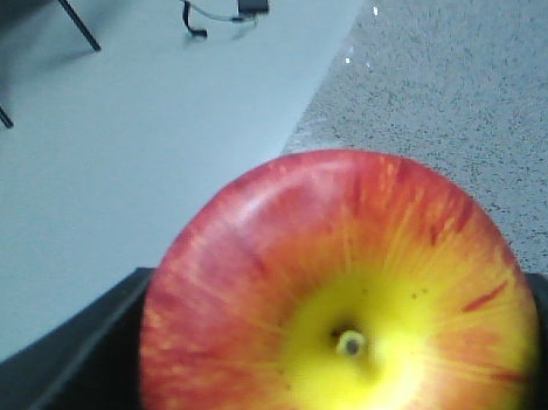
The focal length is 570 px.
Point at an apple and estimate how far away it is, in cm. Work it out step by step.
Pixel: (339, 314)
Edge pixels: (145, 308), (534, 308)
Span in the image = 534 − 145 = 389 px
Real span ≈ 6.8 cm
Depth = focal length × real span / span in the image = 570 × 6.8 / 389 = 10.0 cm
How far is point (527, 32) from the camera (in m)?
0.668
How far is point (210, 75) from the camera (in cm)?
175.7
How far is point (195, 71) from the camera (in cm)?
176.3
